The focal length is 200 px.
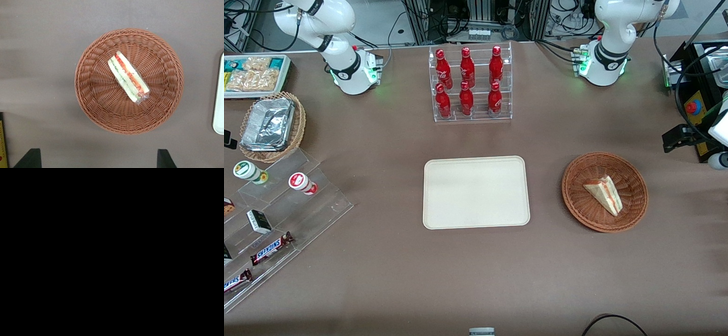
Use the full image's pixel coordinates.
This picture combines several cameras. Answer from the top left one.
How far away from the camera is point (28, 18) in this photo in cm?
56.5

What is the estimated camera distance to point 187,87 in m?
0.581

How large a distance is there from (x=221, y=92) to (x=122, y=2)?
0.387 meters

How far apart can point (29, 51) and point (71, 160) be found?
37.5 centimetres

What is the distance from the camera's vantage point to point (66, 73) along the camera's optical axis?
1.949ft

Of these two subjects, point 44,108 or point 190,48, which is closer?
point 190,48

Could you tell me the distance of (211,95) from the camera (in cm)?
58.2

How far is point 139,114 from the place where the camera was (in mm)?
592

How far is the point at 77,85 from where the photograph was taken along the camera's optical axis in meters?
0.543

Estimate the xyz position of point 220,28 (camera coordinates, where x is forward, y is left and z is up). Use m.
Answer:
(0.540, -0.298, 0.153)

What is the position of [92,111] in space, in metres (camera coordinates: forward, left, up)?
(0.569, 0.056, -0.079)

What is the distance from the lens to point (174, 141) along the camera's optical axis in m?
0.622

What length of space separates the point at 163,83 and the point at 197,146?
245 mm

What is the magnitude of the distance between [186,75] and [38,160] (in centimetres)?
51.5

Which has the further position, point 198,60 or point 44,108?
point 44,108

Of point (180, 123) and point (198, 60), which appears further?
point (180, 123)

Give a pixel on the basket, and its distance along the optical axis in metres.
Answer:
(91, 111), 0.567 metres

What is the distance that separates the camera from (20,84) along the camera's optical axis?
610mm
